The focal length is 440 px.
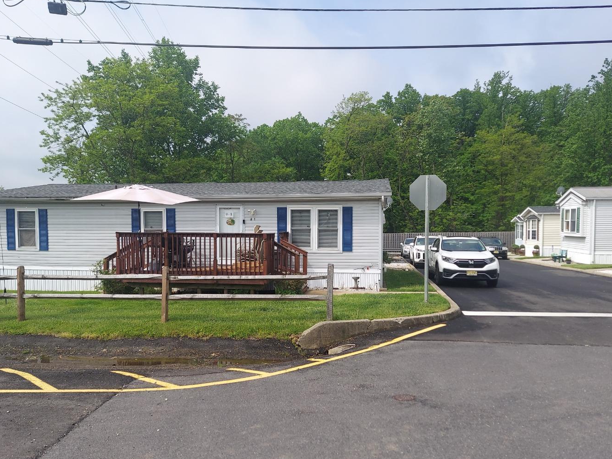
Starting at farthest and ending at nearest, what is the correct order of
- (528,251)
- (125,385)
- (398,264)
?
1. (528,251)
2. (398,264)
3. (125,385)

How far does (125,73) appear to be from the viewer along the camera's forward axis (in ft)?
105

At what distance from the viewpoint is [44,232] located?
14384 millimetres

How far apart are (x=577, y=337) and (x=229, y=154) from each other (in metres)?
36.2

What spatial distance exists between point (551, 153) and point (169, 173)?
125ft

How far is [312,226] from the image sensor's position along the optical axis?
13.6 m

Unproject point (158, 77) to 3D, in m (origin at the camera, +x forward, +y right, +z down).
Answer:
(33.63, -11.36, -11.75)

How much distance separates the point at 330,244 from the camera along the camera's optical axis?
13.6 m

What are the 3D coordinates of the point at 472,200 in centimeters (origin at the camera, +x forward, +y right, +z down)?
(4538, 1700, -298)

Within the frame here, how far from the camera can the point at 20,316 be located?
8.10 meters

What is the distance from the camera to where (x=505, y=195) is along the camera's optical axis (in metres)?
45.1

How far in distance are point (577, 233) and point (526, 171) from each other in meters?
23.5

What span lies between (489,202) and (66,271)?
135 ft

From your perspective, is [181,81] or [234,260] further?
[181,81]

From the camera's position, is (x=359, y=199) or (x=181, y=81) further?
(x=181, y=81)

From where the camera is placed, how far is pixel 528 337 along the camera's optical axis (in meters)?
7.43

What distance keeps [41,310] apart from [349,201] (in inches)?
336

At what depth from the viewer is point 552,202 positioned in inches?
1732

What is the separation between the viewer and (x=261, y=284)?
37.7 feet

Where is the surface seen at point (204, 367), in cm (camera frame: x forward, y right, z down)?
(607, -143, 194)

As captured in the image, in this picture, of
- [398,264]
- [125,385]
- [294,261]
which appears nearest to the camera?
[125,385]

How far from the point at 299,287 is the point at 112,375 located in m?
7.21

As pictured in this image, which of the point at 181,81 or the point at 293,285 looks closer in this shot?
the point at 293,285
